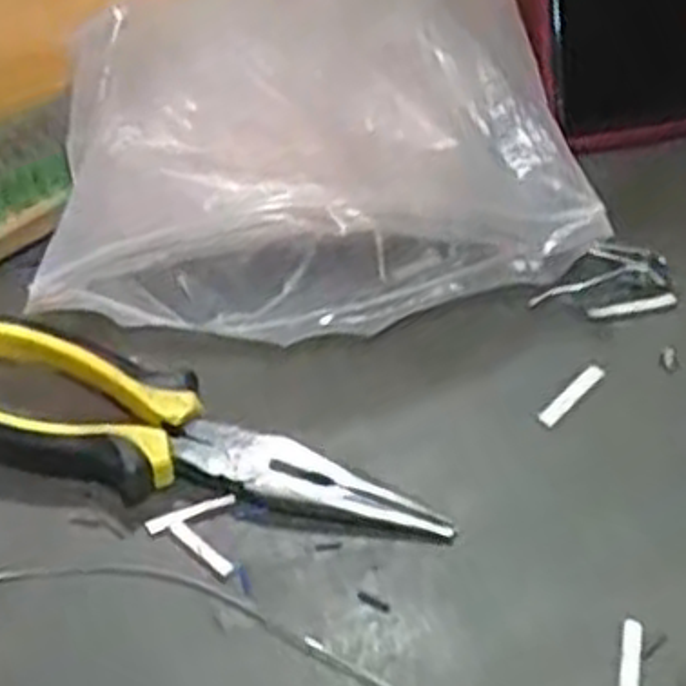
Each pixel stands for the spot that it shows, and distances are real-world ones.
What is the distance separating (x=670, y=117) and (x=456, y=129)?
0.131m

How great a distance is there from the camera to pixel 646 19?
0.499 m

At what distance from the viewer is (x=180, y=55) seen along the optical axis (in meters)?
0.443

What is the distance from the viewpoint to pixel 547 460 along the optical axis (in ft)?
1.335

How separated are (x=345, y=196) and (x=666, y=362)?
13.1 centimetres

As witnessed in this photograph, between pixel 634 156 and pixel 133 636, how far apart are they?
0.294m

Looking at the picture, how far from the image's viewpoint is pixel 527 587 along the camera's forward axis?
372mm

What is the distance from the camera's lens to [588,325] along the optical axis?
1.466 ft

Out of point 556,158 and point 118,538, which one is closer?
point 118,538

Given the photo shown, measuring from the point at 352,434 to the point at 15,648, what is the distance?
0.436ft

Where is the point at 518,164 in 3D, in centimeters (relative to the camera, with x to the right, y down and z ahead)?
(6.6, -6.8, 44.4)

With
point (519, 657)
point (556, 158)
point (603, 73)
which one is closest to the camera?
point (519, 657)

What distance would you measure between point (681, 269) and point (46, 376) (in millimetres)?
249

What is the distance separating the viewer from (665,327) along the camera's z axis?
1.462ft

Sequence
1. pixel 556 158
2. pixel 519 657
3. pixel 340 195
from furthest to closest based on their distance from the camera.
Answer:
pixel 556 158 → pixel 340 195 → pixel 519 657

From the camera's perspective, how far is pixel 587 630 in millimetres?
361

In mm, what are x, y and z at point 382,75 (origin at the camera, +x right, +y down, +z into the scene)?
(15, -100, 433)

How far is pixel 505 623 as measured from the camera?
36.4 cm

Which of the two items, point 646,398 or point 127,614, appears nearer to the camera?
point 127,614

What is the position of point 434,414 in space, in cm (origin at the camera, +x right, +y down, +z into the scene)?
(3.2, 2.5, 41.9)

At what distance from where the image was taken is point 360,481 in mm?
392

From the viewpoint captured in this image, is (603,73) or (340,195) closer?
(340,195)

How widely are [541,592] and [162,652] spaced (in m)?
0.117
